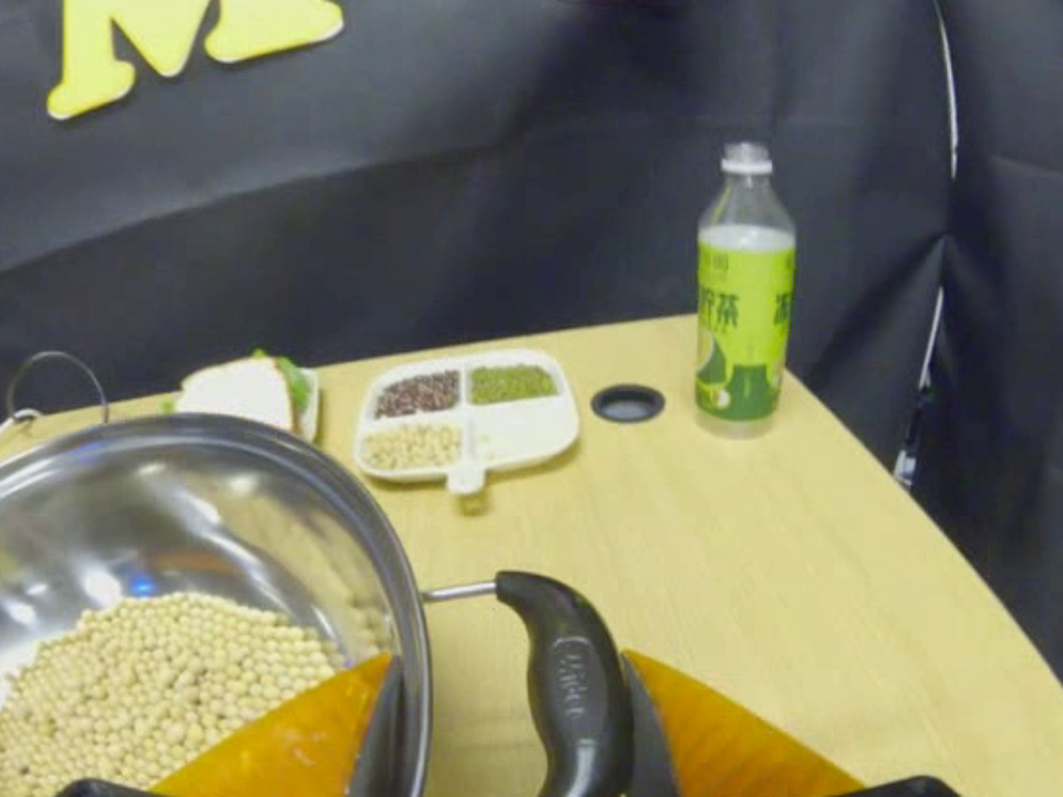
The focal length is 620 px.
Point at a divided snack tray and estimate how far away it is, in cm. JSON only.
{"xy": [507, 434], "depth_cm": 43.8}
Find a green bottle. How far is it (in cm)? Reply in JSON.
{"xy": [748, 228], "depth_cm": 33.6}
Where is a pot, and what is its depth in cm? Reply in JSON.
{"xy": [181, 501], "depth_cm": 23.3}
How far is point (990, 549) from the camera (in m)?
0.654
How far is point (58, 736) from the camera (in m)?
0.163
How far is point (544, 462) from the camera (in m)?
0.423
